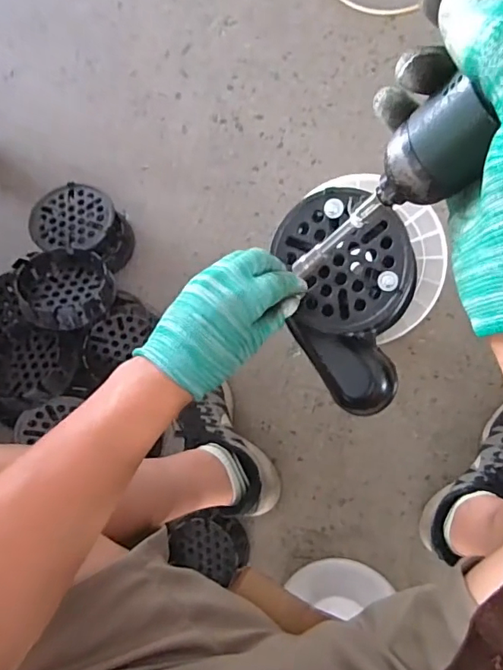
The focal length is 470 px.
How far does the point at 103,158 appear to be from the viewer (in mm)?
902

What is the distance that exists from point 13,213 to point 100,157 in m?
0.194

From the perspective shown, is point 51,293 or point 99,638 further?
point 51,293

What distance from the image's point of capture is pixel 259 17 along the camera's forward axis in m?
0.805

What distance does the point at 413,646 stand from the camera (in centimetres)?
36.3

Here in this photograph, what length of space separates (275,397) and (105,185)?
48.5 centimetres

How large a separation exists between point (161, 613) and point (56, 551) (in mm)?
154

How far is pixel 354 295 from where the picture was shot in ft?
1.443

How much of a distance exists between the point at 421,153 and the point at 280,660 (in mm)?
409

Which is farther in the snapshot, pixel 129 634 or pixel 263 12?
pixel 263 12

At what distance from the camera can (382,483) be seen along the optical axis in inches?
27.91

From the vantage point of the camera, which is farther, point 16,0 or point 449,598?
point 16,0

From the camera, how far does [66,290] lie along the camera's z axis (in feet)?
2.570

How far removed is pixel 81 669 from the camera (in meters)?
0.380

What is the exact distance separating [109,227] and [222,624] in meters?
0.611

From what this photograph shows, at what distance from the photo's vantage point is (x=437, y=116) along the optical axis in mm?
191

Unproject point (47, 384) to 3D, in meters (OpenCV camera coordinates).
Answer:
(-0.288, 0.075, 0.741)

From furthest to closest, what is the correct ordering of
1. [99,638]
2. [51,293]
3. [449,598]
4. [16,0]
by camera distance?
[16,0]
[51,293]
[99,638]
[449,598]

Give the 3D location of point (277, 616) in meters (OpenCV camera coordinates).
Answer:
(0.032, 0.316, 0.519)

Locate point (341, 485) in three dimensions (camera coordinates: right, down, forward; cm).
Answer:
(14.7, 24.3, 73.1)

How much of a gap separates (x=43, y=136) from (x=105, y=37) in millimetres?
206

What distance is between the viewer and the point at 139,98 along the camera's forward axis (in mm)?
872

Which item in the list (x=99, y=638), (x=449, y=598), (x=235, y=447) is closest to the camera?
(x=449, y=598)
